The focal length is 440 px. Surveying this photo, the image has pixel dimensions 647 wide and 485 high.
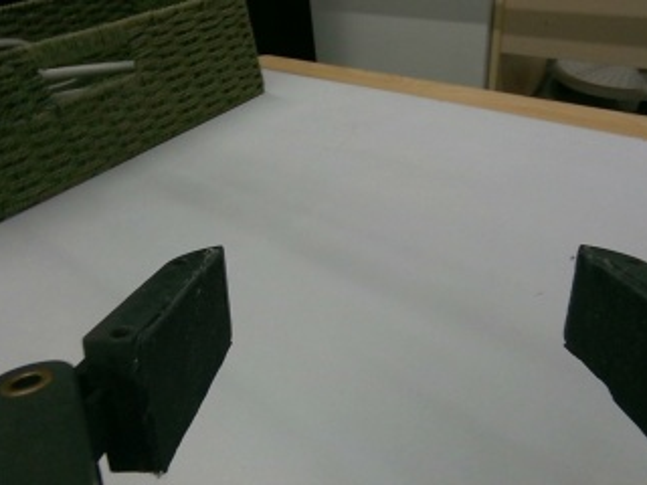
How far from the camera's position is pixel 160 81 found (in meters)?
0.461

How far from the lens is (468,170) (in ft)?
1.181

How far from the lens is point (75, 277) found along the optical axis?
0.327 meters

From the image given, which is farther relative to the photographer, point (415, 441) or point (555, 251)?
point (555, 251)

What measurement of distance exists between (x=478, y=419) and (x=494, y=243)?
12.9 cm

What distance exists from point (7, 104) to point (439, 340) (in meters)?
0.388

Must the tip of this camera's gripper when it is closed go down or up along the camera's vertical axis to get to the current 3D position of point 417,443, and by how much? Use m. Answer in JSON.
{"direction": "down", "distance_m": 0.084}

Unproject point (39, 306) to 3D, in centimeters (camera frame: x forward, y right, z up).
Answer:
(30.9, -18.9, -4.3)

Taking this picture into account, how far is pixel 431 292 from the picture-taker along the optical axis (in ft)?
0.865

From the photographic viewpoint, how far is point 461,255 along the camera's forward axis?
28.4 centimetres

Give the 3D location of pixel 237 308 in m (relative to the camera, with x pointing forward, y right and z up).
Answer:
(0.278, -0.053, -0.041)

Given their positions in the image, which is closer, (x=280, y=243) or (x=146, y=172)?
(x=280, y=243)

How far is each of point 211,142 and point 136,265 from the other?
18.7 centimetres

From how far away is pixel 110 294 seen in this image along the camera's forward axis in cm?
30.8

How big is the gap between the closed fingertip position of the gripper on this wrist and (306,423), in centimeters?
13.1

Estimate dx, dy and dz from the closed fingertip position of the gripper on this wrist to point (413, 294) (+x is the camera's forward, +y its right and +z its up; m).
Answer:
(0.154, 0.037, -0.025)

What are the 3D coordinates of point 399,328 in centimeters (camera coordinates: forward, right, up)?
(24.6, 4.3, -4.9)

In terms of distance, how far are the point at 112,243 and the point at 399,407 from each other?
259 mm

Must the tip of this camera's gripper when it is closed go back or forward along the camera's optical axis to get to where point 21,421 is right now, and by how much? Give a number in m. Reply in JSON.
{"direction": "back", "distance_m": 0.054}

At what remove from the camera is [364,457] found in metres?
0.195

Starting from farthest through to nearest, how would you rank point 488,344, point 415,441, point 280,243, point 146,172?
point 146,172 → point 280,243 → point 488,344 → point 415,441

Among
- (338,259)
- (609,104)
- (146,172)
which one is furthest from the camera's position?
(609,104)

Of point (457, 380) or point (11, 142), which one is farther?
point (11, 142)

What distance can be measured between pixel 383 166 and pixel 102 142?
0.272 meters

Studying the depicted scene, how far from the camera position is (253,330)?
263 millimetres

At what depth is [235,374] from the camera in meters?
0.240

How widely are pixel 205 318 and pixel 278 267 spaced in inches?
8.46
